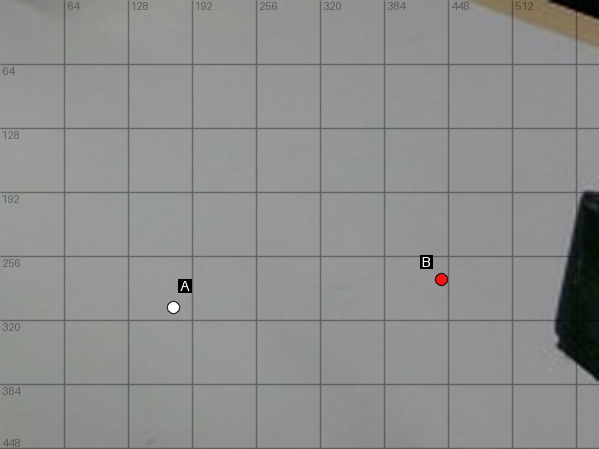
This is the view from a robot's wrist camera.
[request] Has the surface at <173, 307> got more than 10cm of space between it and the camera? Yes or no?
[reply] Yes
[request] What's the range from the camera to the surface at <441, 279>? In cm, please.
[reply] The surface at <441, 279> sits about 26.5cm away.
